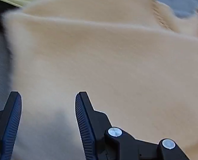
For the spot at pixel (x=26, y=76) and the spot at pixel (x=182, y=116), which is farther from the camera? The spot at pixel (x=182, y=116).
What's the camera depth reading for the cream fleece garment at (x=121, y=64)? 0.204 meters.
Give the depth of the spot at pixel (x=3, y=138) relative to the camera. 0.068 meters.
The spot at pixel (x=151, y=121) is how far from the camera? 0.188 meters.
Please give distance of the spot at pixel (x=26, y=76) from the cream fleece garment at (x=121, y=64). 0.103 meters.
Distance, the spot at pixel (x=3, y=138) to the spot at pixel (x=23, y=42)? 0.129 meters.
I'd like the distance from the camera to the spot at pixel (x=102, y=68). 0.195 meters.
